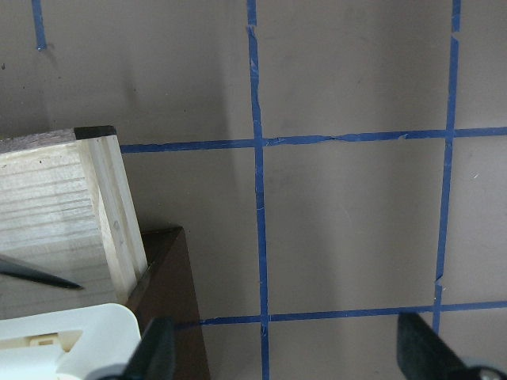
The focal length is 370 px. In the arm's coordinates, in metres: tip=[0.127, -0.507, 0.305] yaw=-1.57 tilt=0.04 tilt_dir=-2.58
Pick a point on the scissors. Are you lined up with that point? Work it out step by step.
Scissors: at (9, 268)
Spot straight below the gripper: (259, 199)
Gap right in the image ≈ -0.242 m
Gap up in the image ≈ -0.039 m
Image right, in the arm's axes = (cos(yaw), sin(yaw)) = (cos(-1.57), sin(-1.57)) = (0.001, -1.000)
Image up, in the arm's axes = (-sin(yaw), cos(yaw)) = (1.000, 0.001)
Move = gap right × image right + gap up × image up = -0.242 × (0.001, -1.000) + (-0.039) × (1.000, 0.001) = (-0.039, 0.242) m
Goal = tip + move = (0.127, -0.507) + (-0.039, 0.242) = (0.088, -0.265) m
Distance to move = √((-0.039)² + 0.242²) = 0.245 m
Lined up (within 0.02 m)? 0.245 ≥ 0.02, so no
